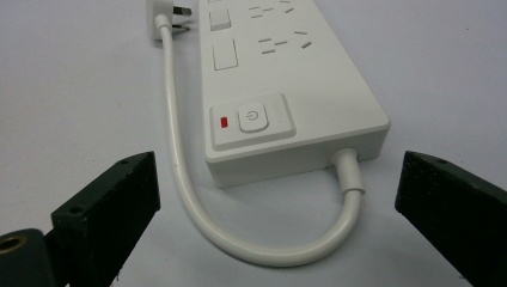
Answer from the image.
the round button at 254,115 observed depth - 123 mm
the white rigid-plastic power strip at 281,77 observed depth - 141 mm
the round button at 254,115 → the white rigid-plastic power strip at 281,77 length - 33 mm
